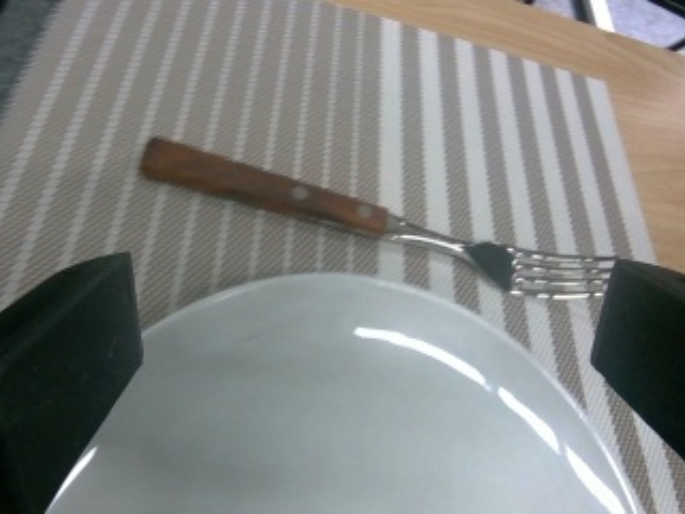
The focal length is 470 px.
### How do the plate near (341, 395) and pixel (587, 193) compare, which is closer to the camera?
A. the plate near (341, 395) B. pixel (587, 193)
A

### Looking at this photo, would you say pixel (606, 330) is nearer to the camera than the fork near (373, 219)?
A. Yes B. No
A

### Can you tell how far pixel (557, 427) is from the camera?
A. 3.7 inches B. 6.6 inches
B

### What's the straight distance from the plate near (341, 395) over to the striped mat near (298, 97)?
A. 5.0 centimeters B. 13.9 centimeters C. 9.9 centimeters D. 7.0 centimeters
B

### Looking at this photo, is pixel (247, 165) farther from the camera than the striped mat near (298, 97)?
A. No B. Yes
A

